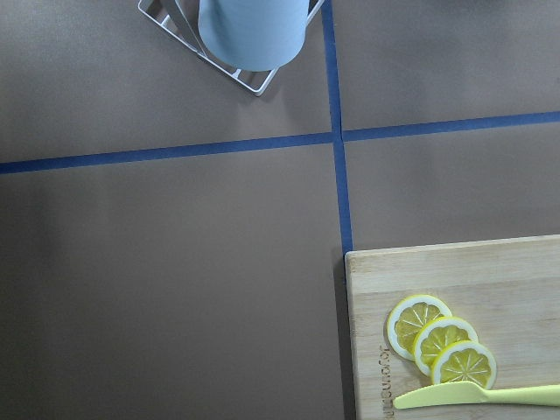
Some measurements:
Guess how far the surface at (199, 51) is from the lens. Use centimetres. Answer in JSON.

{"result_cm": 36.3}

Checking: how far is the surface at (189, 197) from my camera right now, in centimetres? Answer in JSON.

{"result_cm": 37.6}

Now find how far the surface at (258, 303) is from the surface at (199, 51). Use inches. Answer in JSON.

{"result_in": 9.2}

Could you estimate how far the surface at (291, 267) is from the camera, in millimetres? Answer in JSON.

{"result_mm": 376}

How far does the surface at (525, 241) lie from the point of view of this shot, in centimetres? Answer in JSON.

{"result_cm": 36.0}

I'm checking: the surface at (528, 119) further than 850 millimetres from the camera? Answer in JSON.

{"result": false}

